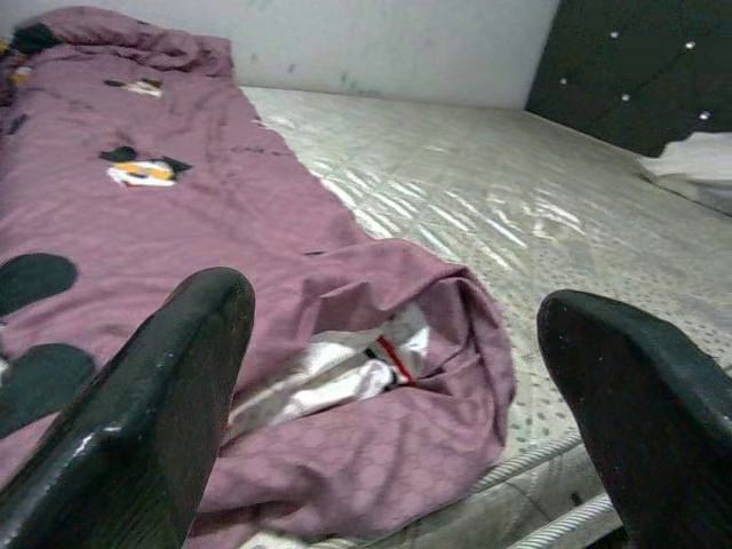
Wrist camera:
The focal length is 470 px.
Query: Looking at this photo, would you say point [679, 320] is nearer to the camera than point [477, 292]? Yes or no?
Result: No.
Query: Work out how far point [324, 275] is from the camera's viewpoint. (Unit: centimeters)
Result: 36.3 centimetres.
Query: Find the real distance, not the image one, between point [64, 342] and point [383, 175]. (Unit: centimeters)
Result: 66.6 centimetres.
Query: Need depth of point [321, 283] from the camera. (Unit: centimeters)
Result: 35.7 centimetres.
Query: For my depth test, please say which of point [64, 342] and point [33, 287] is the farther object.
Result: Point [33, 287].
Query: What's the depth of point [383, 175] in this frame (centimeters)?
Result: 91.6 centimetres.
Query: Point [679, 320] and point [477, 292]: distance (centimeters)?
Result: 42.1 centimetres.
